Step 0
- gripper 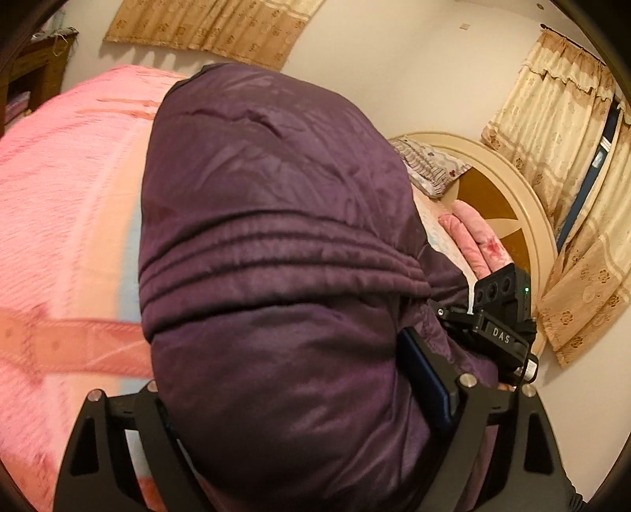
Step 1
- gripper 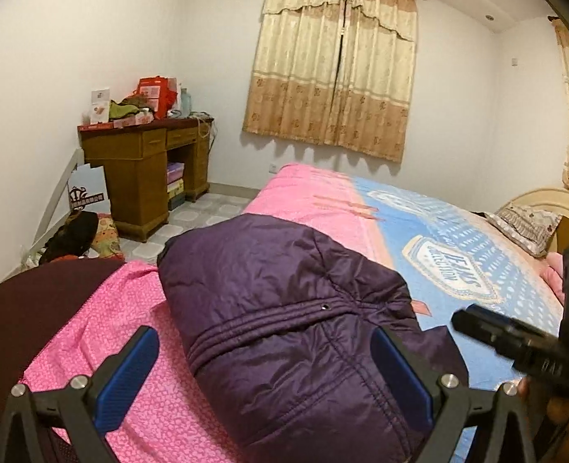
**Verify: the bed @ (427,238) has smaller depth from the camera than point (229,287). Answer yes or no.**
No.

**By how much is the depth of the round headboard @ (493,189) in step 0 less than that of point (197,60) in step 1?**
89.6 cm.

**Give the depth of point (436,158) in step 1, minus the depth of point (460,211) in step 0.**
106.4 cm.

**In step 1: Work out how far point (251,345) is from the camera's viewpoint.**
17.1 cm.

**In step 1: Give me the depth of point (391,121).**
187.1 cm.

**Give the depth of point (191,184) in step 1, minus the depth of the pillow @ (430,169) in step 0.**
83.2 cm.

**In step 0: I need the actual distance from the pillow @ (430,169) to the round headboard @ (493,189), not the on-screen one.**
41.0 cm.

